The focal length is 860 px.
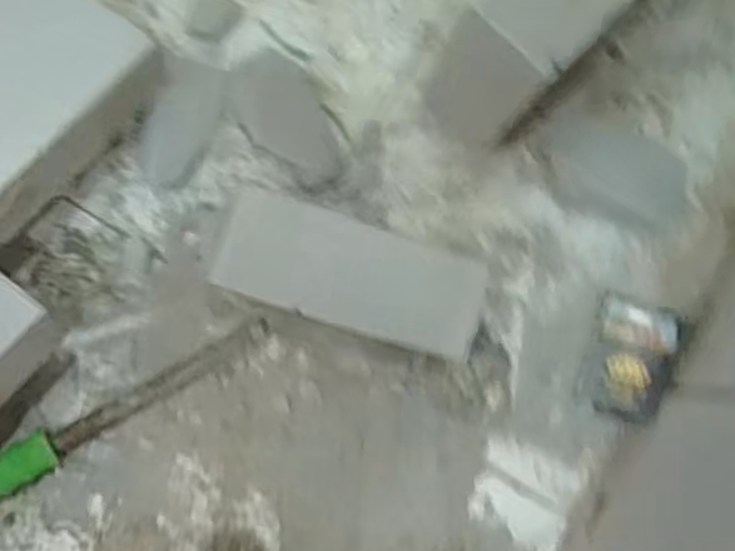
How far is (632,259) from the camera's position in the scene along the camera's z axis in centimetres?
73.9

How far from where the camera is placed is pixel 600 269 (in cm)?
73.9

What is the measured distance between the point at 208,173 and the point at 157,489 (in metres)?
0.260

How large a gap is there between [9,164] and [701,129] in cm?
56.0

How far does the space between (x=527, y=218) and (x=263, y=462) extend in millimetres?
300

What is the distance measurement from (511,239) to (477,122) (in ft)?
0.339

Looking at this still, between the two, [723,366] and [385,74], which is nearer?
[723,366]

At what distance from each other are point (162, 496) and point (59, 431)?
9.7 centimetres

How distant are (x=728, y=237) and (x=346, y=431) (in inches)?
14.31

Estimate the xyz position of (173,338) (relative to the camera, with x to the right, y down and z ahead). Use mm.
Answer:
(-158, 52, 699)

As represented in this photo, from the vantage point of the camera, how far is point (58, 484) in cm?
68.3

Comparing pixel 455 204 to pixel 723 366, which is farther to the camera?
pixel 455 204

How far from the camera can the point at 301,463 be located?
2.280 feet

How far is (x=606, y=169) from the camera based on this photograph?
0.746 meters

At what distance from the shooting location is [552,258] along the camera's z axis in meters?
0.735

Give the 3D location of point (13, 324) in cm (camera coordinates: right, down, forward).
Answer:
(-22.8, 3.2, 54.9)

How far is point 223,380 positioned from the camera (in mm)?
700

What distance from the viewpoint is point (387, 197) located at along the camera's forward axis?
0.731 metres

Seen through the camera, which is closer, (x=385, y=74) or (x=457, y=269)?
(x=457, y=269)

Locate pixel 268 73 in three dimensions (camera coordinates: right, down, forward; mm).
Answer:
(-83, -169, 718)

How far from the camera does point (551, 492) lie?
0.714 m
